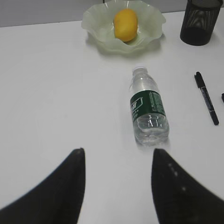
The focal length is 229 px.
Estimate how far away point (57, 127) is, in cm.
43.2
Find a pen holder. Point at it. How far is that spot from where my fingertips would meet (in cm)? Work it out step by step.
Where the fingertips would meet: at (118, 171), depth ≈ 12.0 cm
Pen holder: at (199, 20), depth ≈ 55.7 cm
Ahead = object depth − fingertip depth = 55.7 − 12.0 = 43.7 cm
Right of the fingertips ≈ 20.6 cm
Down from the fingertips ≈ -23.5 cm
Distance = √(ahead² + right² + down²) = √(43.7² + 20.6² + (-23.5)²) = 53.7 cm
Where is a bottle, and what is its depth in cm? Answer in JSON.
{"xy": [148, 112], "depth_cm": 38.2}
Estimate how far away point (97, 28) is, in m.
0.627
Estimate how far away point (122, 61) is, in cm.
56.0
